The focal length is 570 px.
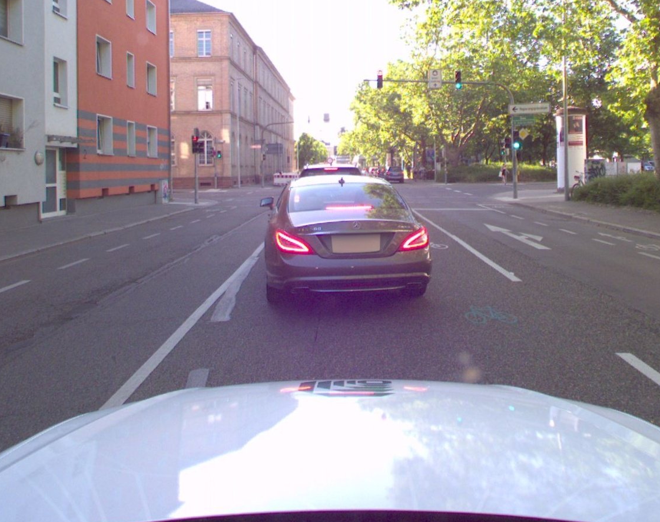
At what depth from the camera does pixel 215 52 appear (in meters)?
42.7

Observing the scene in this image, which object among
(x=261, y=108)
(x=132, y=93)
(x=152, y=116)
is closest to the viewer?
(x=132, y=93)

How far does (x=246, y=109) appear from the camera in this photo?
51.6 meters

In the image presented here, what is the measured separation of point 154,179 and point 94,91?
6.63 m

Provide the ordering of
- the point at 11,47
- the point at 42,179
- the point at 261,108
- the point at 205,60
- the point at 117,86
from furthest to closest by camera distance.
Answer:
1. the point at 261,108
2. the point at 205,60
3. the point at 117,86
4. the point at 42,179
5. the point at 11,47

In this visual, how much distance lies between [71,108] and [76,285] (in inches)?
450

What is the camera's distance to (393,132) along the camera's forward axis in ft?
218

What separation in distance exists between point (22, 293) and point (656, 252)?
10.1 meters

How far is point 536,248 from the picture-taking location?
10619 mm

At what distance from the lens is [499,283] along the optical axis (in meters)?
7.54

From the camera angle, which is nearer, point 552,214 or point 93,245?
point 93,245

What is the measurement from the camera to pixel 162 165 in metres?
26.2

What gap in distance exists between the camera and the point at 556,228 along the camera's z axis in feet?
46.0

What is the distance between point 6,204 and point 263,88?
154 ft

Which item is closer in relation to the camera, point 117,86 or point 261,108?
point 117,86

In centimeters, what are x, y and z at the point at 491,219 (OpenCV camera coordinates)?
(466, -125, 1651)

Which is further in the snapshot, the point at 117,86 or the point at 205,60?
the point at 205,60

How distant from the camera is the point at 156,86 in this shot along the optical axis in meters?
25.1

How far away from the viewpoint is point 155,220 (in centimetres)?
1865

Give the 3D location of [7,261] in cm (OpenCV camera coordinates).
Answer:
(-589, -4, 1065)

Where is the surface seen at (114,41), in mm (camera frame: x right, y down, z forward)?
(-8045, -8062, 20307)

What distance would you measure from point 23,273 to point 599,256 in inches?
373

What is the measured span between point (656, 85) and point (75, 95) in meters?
17.9
